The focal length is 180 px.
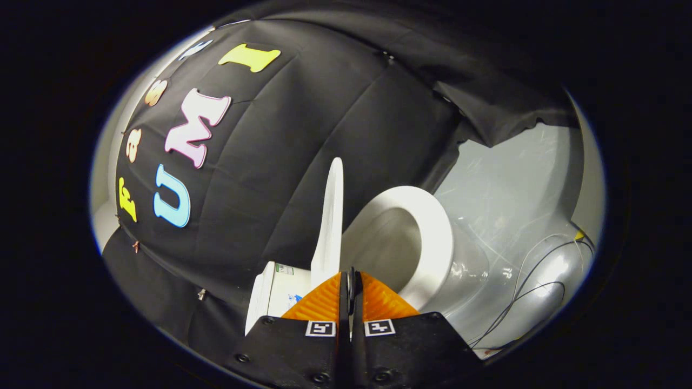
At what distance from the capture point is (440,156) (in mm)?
762

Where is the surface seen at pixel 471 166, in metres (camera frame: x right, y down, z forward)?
(0.509, -0.172, 0.608)

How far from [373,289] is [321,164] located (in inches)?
23.82

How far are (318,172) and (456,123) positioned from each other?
2.462 ft

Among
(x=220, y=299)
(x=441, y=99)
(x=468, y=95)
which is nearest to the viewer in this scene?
(x=468, y=95)

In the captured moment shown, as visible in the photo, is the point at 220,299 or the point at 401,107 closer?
the point at 401,107

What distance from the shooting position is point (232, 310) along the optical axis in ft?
2.44

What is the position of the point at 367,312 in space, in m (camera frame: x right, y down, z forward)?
(0.010, 0.071, 0.080)

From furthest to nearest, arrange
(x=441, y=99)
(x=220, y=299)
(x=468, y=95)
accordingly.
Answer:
(x=220, y=299) > (x=441, y=99) > (x=468, y=95)

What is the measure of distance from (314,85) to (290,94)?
0.10 meters

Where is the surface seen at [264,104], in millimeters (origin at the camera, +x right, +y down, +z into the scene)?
(-316, -413, 502)

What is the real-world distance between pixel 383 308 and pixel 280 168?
64.2cm

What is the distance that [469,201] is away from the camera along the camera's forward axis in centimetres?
55.5

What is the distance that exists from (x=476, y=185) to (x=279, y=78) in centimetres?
88.3

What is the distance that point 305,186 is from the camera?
669 mm

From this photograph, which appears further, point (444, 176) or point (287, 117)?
point (444, 176)

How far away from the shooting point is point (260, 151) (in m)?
0.57

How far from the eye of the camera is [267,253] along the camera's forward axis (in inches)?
29.27

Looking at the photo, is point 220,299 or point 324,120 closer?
point 324,120

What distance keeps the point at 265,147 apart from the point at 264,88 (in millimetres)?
276

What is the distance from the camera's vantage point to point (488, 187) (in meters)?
0.50

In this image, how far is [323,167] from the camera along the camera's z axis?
2.157 ft

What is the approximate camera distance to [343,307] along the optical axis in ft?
0.28
